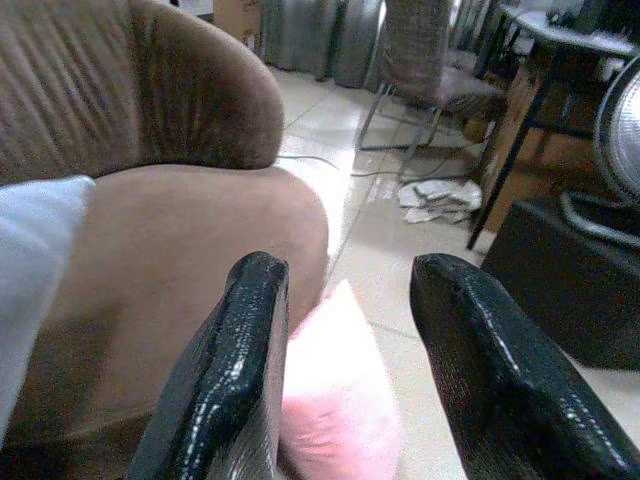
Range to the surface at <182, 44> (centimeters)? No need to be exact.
84

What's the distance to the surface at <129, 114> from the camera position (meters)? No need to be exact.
0.84

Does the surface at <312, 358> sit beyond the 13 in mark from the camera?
yes

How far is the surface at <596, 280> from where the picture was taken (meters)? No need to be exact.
1.02

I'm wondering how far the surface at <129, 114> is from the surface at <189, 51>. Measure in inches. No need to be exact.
7

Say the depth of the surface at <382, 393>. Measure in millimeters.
699

